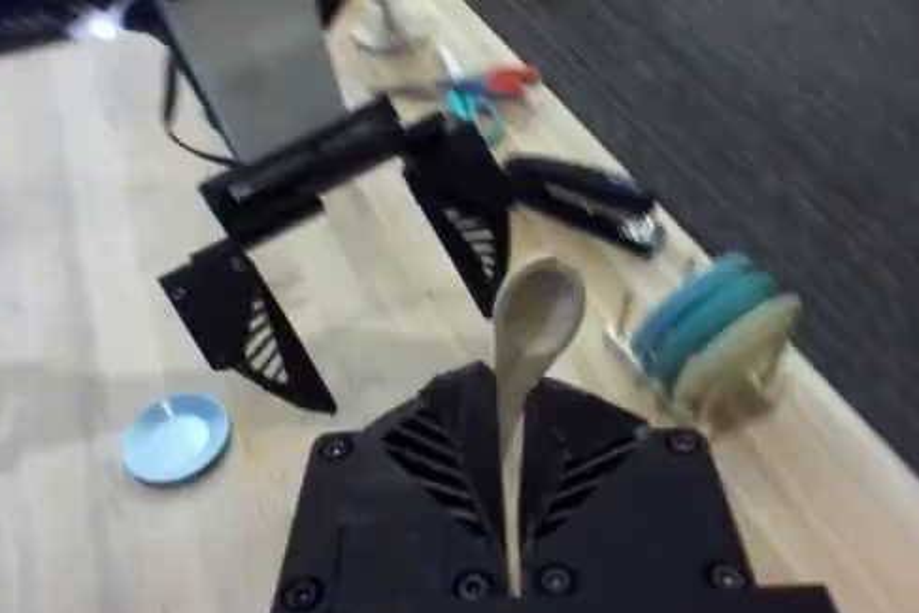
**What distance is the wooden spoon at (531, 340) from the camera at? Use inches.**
7.9

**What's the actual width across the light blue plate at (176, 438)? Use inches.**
3.2

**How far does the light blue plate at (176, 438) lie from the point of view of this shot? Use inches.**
20.8

